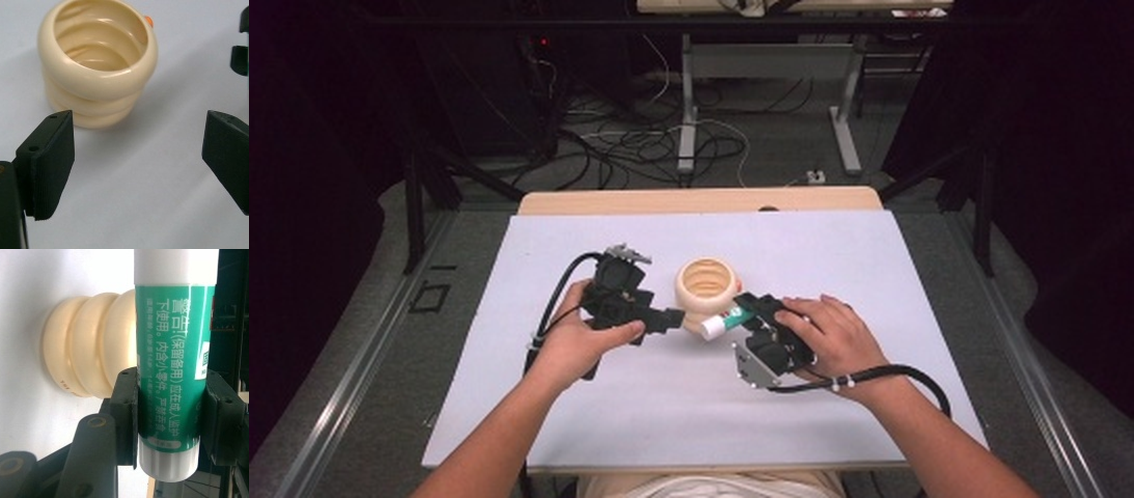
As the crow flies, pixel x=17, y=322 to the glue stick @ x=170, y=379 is 6.5 inches.
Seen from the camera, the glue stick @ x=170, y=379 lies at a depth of 2.9 inches.
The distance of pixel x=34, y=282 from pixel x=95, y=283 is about 3.4 inches.
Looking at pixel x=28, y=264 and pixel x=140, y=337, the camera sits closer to pixel x=140, y=337.
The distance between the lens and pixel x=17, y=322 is 7.7 inches.
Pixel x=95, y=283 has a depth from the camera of 10.9 inches.
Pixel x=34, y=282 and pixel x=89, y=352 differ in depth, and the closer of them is pixel x=89, y=352.
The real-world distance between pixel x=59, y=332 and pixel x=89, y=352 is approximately 1.5 inches.
